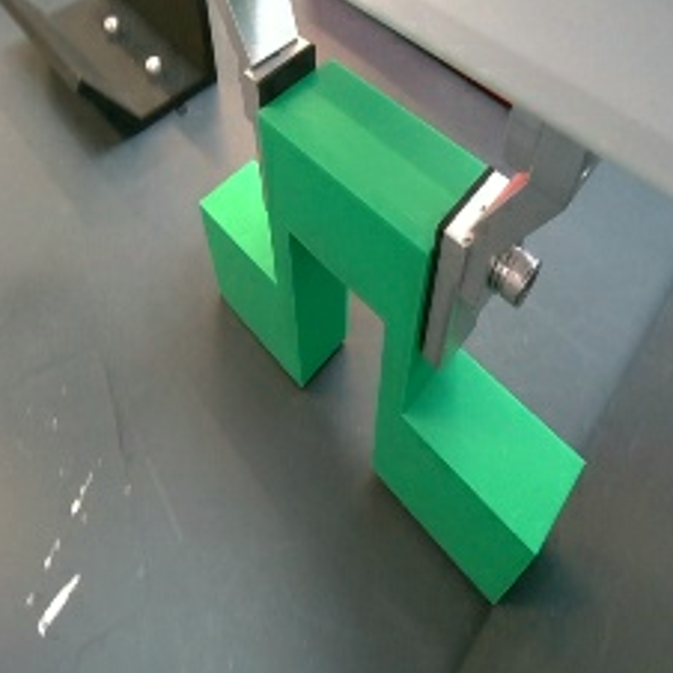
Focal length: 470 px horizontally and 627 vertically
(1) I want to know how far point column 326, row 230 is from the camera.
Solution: 0.137 m
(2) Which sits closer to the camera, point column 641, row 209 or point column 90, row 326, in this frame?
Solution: point column 90, row 326
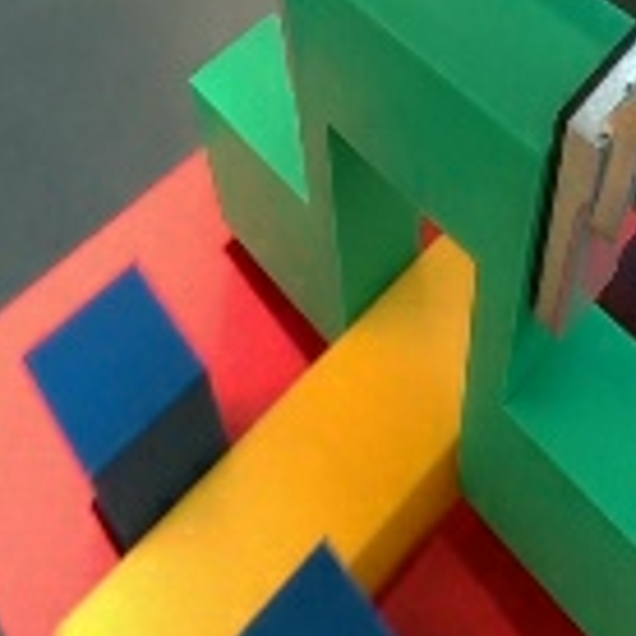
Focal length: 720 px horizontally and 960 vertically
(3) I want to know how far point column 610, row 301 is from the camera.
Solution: 0.204 m
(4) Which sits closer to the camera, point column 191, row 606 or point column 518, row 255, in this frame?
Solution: point column 518, row 255
